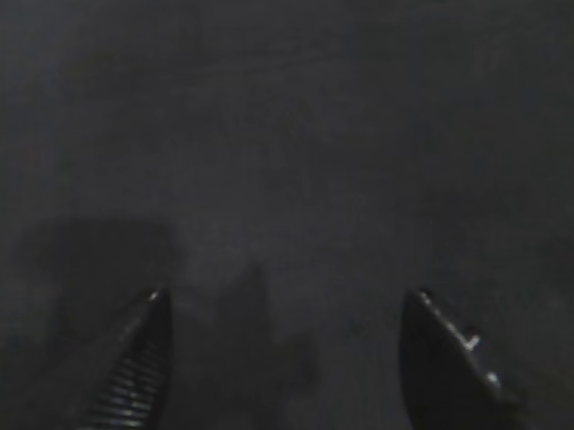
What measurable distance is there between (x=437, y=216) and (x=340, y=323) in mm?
79

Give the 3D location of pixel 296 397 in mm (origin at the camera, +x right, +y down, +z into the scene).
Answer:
(4, 85, 246)

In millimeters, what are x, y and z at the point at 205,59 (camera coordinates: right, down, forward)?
(-51, -97, 315)

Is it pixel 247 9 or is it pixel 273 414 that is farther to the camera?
pixel 247 9

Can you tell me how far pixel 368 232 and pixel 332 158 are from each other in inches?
1.87

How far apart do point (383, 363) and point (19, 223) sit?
20.2cm

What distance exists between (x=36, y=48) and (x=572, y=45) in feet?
1.105

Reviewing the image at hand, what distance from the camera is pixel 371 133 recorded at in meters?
0.298

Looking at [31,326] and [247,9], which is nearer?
[31,326]

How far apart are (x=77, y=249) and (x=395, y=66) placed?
21.4cm

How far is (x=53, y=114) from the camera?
29.9cm

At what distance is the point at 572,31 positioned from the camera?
0.329m

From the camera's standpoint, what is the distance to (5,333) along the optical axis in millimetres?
253

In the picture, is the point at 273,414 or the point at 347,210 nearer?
the point at 273,414

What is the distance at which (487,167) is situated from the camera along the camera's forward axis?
292 millimetres

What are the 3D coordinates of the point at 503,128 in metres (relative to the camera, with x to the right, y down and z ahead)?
(0.126, -0.051, 0.301)

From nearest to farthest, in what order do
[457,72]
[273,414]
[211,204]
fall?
[273,414] → [211,204] → [457,72]

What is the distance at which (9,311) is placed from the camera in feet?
0.843

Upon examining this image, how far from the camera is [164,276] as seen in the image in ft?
0.868

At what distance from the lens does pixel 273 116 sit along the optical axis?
0.301 m

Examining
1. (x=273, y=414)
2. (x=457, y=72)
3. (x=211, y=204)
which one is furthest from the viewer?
(x=457, y=72)

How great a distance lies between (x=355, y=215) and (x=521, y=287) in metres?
0.090

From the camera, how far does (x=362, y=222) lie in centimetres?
27.8
